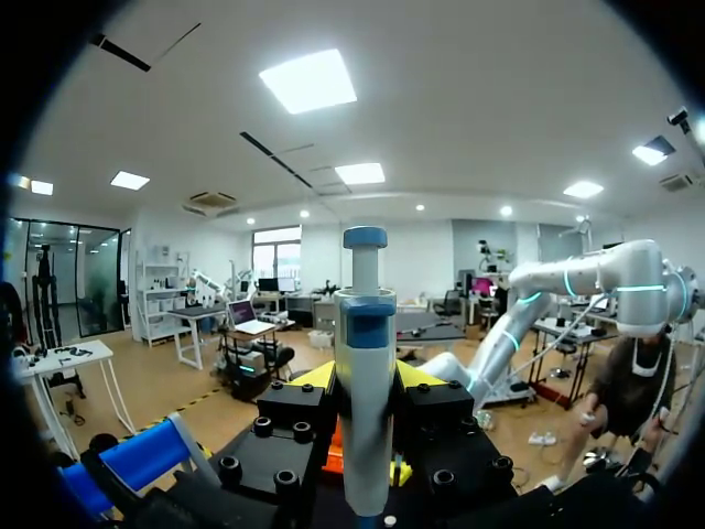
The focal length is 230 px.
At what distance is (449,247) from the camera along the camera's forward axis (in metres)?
5.080

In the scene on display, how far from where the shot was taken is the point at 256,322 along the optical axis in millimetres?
2151

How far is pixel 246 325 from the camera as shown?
1986 millimetres

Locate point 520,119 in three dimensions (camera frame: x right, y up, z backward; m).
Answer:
(1.458, 1.466, -1.448)

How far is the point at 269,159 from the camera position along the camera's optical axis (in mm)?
2417

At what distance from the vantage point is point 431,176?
3126mm

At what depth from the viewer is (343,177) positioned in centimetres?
310.8

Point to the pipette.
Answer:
(364, 331)

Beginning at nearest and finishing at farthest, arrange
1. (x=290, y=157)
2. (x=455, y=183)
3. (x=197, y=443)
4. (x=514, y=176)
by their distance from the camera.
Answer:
(x=197, y=443), (x=290, y=157), (x=514, y=176), (x=455, y=183)

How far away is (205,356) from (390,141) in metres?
3.837

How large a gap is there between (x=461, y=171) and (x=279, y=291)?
15.801ft

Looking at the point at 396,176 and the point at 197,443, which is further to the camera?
the point at 396,176

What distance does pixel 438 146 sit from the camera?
2.233 meters

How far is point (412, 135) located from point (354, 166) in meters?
0.963

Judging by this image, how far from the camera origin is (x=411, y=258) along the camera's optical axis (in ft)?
16.962

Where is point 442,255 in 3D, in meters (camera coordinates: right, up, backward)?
(1.762, 0.478, -5.096)

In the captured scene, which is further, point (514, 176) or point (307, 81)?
point (514, 176)

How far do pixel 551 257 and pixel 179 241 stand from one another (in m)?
8.665
